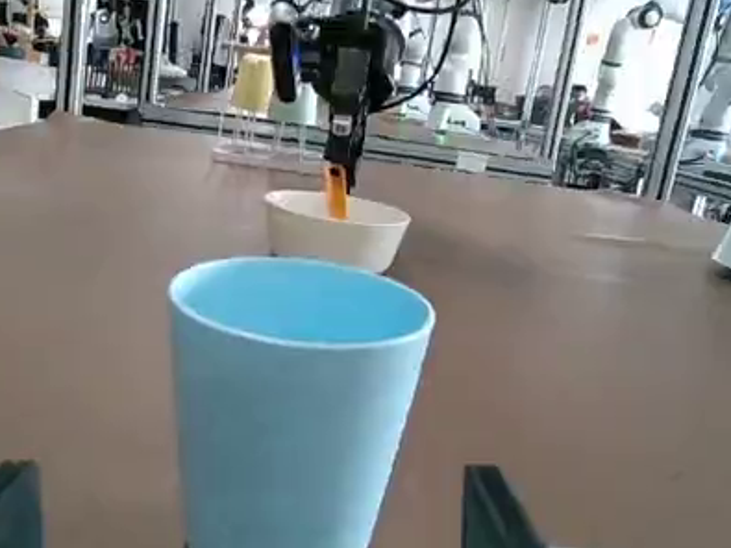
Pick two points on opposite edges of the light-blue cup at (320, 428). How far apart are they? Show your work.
Actual size ≈ 6.3 cm
Endpoints: (180, 428), (402, 428)
Apparent size = 402 - 180 = 222 px
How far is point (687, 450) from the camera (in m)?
0.338
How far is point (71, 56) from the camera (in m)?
1.356
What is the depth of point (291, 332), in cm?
24.5
